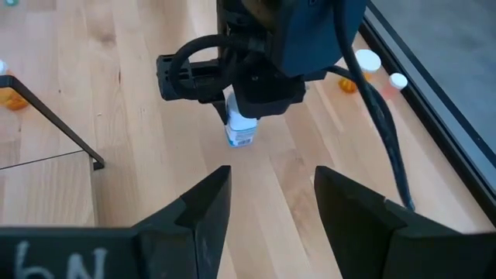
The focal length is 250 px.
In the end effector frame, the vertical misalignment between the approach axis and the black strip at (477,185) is 0.146 m down.
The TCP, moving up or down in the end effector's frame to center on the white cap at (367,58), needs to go 0.035 m up.
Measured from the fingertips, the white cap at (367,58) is 0.380 m away.
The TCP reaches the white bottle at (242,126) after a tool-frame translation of 0.019 m left, 0.044 m down and 0.214 m forward.
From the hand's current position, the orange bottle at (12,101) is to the left.
